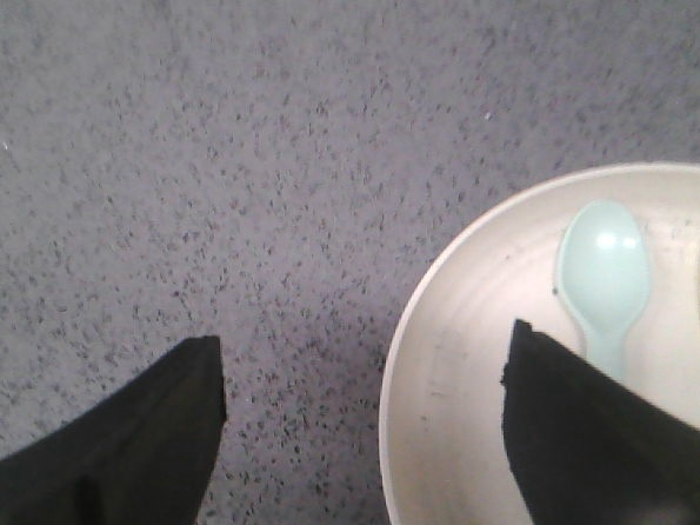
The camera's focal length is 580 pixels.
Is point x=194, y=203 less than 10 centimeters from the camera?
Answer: no
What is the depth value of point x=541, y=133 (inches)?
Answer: 10.3 inches
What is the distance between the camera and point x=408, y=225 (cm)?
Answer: 25.4 centimeters
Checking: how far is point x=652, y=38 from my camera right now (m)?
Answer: 0.273 meters
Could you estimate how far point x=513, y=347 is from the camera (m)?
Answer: 0.113 meters
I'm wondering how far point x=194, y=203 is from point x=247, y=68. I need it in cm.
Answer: 8.3 centimeters
